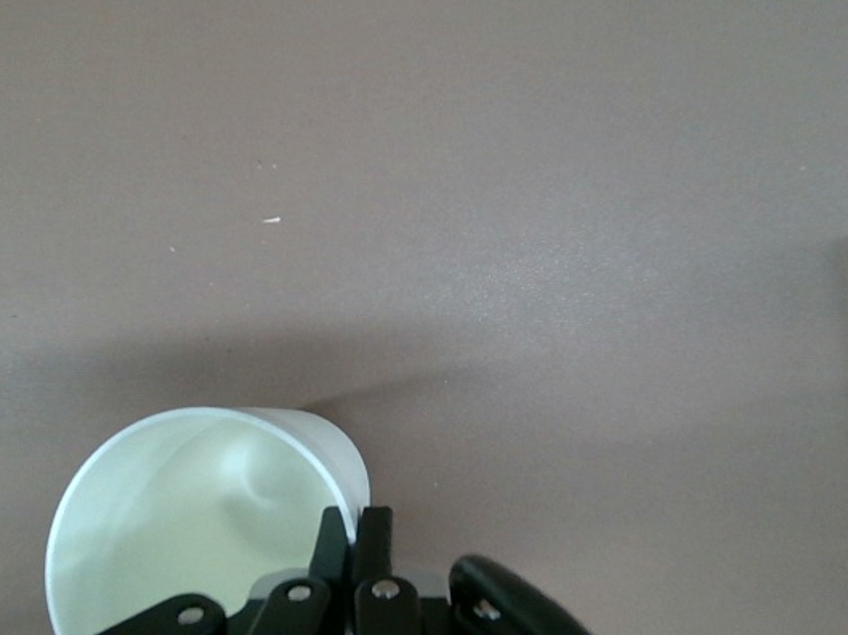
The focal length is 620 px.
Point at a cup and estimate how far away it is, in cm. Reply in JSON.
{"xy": [202, 499], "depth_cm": 20.9}
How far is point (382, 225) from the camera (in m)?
0.229
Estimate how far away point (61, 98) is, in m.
0.231
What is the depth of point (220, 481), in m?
0.218
